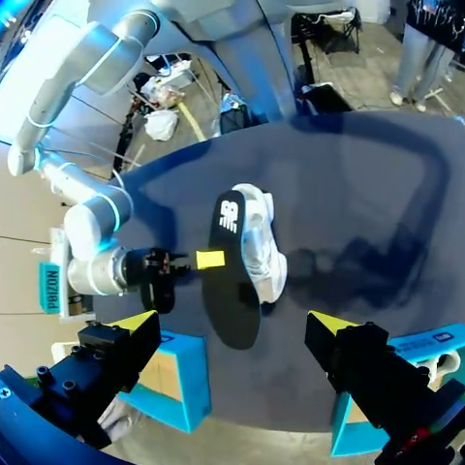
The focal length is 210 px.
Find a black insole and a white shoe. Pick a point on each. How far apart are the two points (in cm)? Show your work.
Black insole: pixel (230, 295), depth ~ 29.7 cm
White shoe: pixel (264, 262), depth ~ 41.9 cm
Gap in the image plane ~ 7.9 cm
Depth gap = 41.9 - 29.7 = 12.2 cm
Straight-line distance = sqrt(gap in the image plane**2 + depth gap**2) = sqrt(7.9**2 + 12.2**2) = 14.5 cm
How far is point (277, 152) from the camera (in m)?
0.540
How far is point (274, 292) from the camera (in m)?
0.442
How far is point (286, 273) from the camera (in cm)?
49.1
